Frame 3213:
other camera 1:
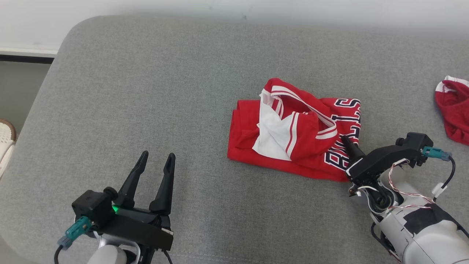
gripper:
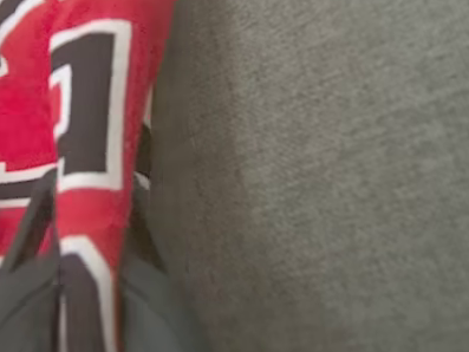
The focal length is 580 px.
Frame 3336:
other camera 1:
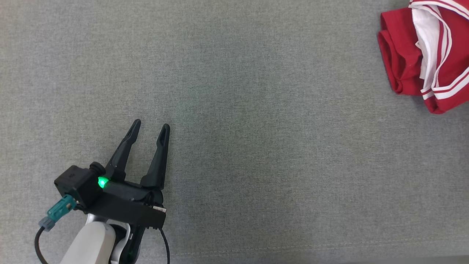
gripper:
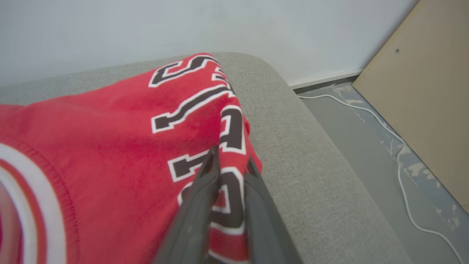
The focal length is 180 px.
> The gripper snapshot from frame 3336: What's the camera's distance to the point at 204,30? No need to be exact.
34 cm.
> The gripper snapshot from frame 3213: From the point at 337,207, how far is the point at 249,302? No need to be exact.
2 cm.
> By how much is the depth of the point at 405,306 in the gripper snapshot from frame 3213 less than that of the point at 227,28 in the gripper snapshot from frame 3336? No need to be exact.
27 cm.
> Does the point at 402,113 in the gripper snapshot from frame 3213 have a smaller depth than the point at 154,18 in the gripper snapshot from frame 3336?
Yes.
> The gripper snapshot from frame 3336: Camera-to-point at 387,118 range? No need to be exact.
73 cm.
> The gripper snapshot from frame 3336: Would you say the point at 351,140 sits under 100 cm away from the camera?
Yes.
